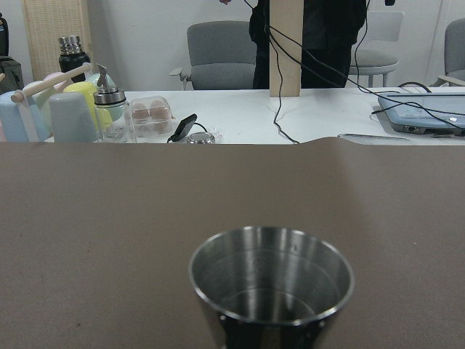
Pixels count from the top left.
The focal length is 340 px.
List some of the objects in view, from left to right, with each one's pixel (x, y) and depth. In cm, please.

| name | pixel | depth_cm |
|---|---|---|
| black thermos bottle | [72, 56] | 79.3 |
| glass dispenser bottle | [115, 124] | 57.0 |
| round metal lid | [116, 97] | 56.1 |
| clear plastic egg carton | [152, 116] | 81.4 |
| small black device | [186, 124] | 74.4 |
| round metal lid | [203, 137] | 66.7 |
| gray office chair | [222, 54] | 209.3 |
| wooden post | [286, 16] | 94.4 |
| gray office chair | [382, 25] | 170.7 |
| silver laptop | [411, 119] | 76.1 |
| gray office chair | [454, 50] | 168.7 |

